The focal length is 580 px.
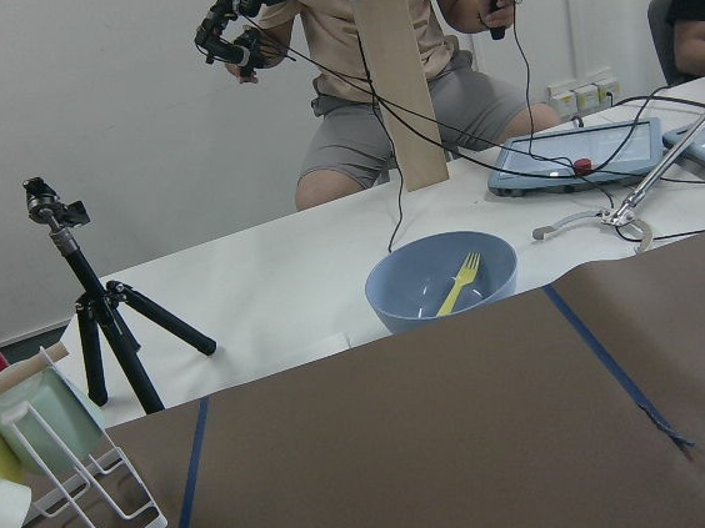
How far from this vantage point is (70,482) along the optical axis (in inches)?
22.98

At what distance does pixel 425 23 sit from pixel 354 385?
3.906 feet

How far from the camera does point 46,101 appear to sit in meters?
2.21

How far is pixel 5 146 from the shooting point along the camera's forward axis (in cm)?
225.1

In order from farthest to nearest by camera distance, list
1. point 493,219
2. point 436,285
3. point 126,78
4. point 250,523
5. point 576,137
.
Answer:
1. point 126,78
2. point 576,137
3. point 493,219
4. point 436,285
5. point 250,523

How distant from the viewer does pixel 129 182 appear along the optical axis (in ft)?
7.86

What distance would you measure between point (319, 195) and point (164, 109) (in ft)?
4.10

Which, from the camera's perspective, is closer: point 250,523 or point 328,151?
point 250,523

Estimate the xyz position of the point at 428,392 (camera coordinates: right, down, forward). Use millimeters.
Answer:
(72, 123, 556)

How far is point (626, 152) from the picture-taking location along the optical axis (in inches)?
39.52

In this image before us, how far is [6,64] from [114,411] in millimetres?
1831

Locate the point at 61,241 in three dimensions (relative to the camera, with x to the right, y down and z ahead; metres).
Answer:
(-0.361, -0.028, 0.730)

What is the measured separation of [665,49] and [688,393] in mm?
1406

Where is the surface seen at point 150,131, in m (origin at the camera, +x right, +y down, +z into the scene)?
(-0.800, -0.526, 2.316)

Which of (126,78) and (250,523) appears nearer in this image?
(250,523)

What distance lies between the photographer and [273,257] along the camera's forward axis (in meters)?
1.14

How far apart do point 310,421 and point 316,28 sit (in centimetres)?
124.2

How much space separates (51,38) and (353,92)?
4.263 ft

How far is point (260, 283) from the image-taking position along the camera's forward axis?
106.2 cm

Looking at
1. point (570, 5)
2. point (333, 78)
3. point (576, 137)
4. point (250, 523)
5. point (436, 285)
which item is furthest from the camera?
point (570, 5)

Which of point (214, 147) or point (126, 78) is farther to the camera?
point (214, 147)

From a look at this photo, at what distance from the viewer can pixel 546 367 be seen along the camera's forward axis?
0.54 m

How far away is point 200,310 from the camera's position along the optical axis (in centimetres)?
104.1
